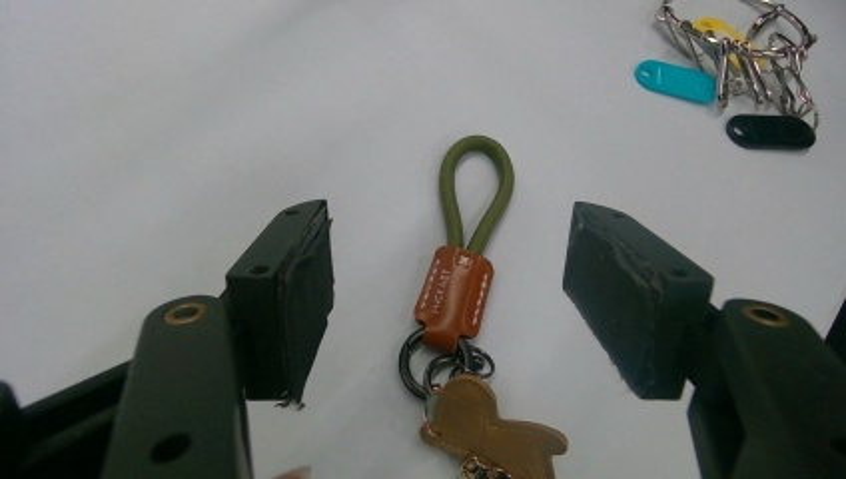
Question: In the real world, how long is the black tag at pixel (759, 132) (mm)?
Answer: 47

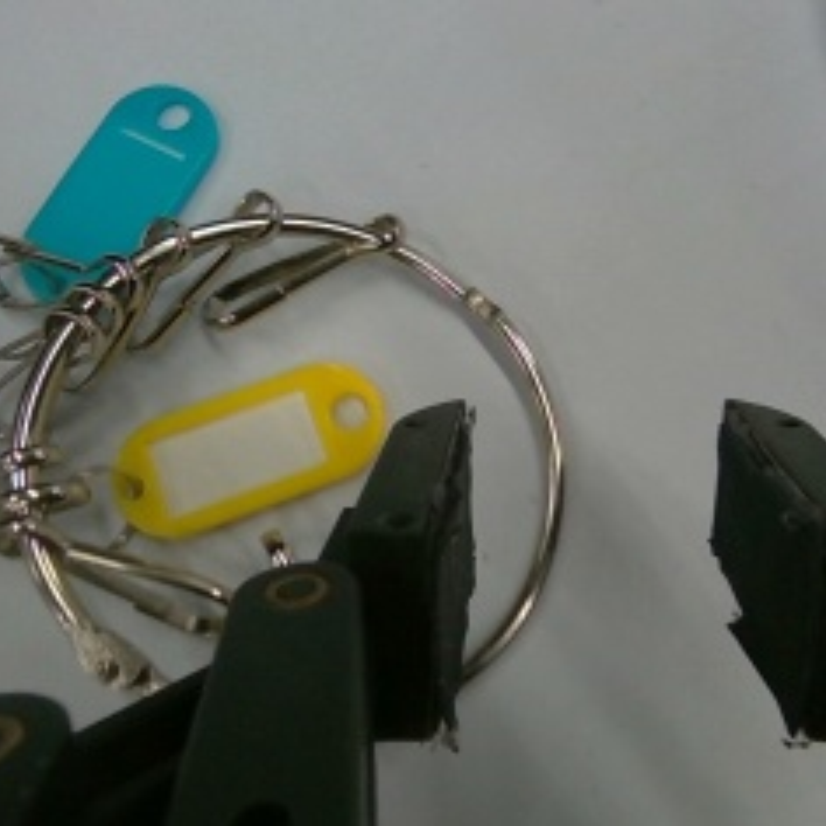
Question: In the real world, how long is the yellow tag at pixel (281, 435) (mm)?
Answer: 47

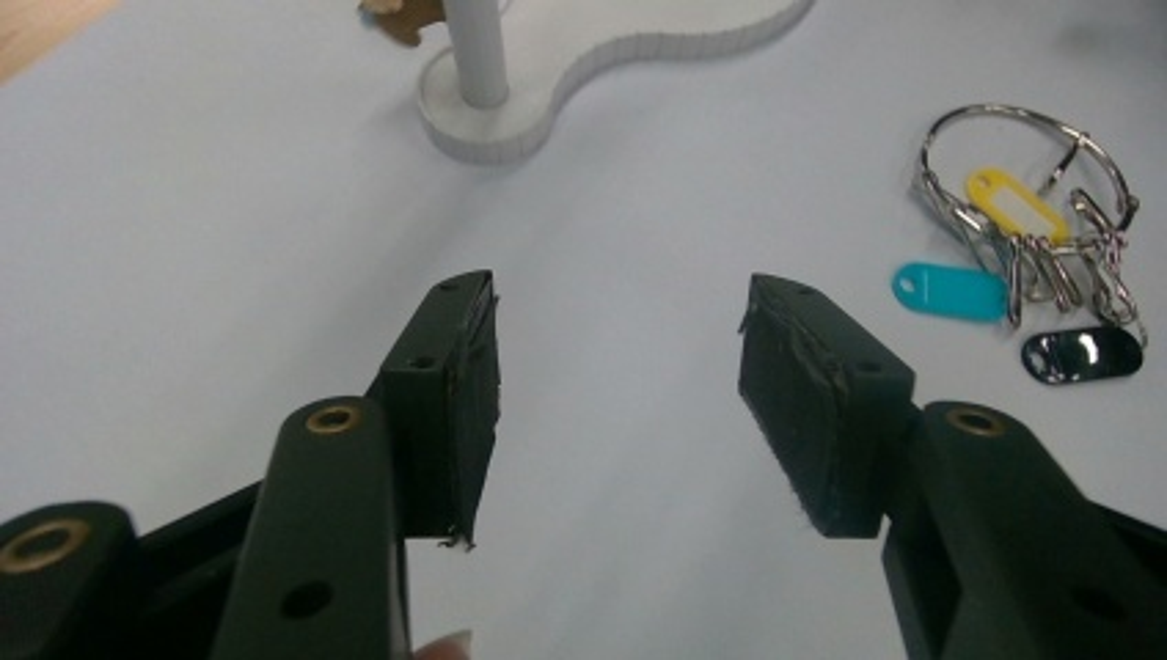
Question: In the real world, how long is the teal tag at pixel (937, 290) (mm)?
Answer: 47

